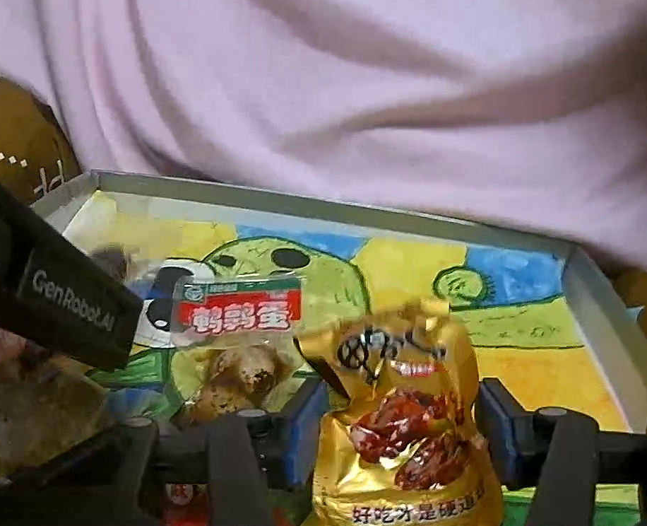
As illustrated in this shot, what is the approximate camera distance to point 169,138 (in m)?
0.364

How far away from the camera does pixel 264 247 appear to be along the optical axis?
339mm

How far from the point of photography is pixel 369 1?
1.101 ft

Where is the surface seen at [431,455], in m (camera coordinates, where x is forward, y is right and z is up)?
(0.128, 0.027, -0.050)

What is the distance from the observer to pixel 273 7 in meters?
0.354

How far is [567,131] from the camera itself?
345mm

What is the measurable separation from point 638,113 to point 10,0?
0.538 m

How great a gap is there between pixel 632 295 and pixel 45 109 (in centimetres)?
43.1

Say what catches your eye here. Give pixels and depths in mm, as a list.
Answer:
- crinkled gold foil snack packet (400,408): 136 mm
- shallow grey painted-bottom tray (609,298): 268 mm

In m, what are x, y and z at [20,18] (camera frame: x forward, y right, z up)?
(0.364, -0.271, 0.207)

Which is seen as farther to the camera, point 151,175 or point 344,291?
point 151,175

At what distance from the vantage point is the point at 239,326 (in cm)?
24.1

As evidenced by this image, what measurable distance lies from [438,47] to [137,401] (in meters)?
0.284

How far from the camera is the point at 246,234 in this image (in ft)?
1.145

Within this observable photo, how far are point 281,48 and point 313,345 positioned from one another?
272 millimetres

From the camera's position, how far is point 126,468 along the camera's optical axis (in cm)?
7.5

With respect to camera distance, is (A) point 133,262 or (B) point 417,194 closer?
(A) point 133,262

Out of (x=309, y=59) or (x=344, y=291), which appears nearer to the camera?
(x=344, y=291)
